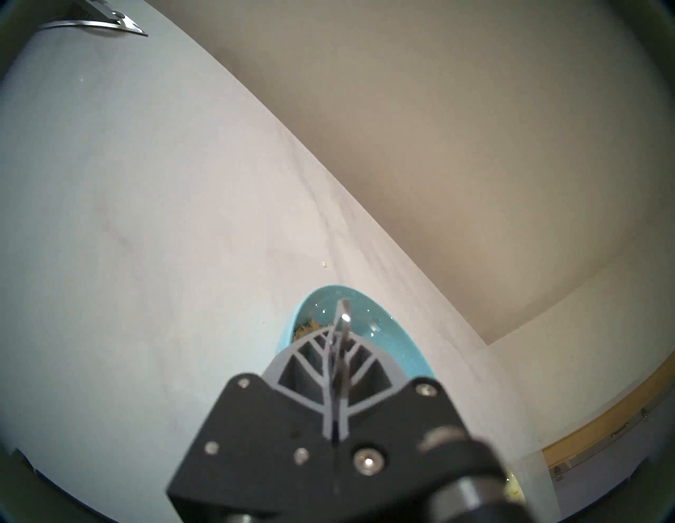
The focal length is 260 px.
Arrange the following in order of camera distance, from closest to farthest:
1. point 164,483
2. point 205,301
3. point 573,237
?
point 164,483 → point 205,301 → point 573,237

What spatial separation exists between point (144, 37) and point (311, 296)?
0.575 metres

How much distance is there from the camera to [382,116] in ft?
2.529

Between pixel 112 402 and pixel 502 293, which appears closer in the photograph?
pixel 112 402

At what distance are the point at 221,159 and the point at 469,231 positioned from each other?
92.3cm

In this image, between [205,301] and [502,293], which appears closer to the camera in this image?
[205,301]

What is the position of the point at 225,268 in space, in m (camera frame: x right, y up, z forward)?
(-0.091, -0.007, 0.207)

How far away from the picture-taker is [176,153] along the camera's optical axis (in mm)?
248

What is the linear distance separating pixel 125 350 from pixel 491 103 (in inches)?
39.82

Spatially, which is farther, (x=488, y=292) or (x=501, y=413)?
(x=488, y=292)

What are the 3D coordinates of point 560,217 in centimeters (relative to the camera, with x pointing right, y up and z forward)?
(89.5, 16.9, 90.0)

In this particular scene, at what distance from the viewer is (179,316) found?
15.1cm

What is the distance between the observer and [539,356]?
104.7 centimetres

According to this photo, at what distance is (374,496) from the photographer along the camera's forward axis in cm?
4.0

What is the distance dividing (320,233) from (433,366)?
29.3cm

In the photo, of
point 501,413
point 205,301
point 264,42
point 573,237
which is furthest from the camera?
point 573,237

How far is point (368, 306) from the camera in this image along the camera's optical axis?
0.849 ft

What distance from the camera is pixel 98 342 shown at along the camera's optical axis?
105mm

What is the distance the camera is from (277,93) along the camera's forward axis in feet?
2.456

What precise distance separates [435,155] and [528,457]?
94.8 centimetres

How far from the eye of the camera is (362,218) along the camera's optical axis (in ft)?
2.271

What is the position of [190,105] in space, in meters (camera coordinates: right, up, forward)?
(-0.214, 0.227, 0.339)

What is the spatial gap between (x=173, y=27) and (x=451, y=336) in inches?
43.52
